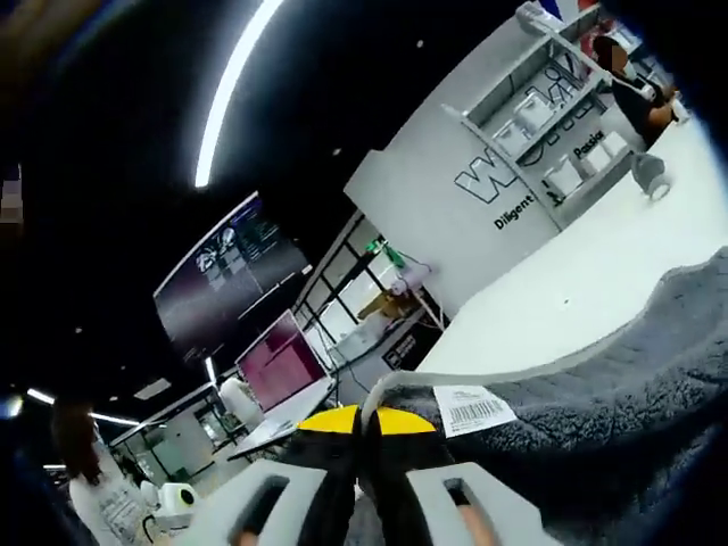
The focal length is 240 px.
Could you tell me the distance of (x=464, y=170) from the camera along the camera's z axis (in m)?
2.19

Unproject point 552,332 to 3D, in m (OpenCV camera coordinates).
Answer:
(0.300, 0.065, 0.299)

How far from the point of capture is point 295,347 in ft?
2.16

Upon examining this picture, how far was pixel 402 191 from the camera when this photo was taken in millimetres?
2664

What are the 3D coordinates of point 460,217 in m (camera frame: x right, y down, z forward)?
(1.028, -0.820, 2.409)

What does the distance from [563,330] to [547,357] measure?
0.06 m

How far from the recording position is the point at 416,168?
247.8cm

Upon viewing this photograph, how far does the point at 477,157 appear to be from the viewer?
2.05 m

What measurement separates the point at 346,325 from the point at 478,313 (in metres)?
4.16

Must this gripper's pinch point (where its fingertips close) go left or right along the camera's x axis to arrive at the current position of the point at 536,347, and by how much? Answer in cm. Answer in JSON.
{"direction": "right", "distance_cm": 25.9}

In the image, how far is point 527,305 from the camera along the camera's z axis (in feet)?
1.54

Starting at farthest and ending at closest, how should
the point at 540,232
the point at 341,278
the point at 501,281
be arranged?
the point at 341,278 > the point at 540,232 > the point at 501,281

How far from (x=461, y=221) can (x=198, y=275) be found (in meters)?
2.48

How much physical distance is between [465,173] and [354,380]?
2.47 metres

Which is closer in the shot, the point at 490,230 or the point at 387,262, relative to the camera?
the point at 490,230

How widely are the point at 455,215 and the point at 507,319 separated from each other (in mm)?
2220

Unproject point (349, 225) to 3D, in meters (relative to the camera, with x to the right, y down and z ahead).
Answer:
(-0.274, -1.101, 3.860)

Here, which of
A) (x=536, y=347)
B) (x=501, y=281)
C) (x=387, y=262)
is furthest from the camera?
(x=387, y=262)

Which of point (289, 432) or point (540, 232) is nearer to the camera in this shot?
point (289, 432)

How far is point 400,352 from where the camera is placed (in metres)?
2.22

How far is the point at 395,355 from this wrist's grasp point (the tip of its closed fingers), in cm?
211.7

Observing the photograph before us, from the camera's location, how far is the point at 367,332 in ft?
7.70

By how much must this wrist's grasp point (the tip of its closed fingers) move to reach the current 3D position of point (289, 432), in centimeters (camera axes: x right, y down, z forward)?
(-16.5, 22.5, 27.7)

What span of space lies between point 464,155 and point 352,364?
2.48 metres

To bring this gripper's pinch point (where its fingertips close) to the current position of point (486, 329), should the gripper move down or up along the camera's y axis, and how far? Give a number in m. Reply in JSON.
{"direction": "down", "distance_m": 0.040}

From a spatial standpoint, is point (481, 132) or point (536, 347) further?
point (481, 132)

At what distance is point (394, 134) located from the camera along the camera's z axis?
252.0 cm
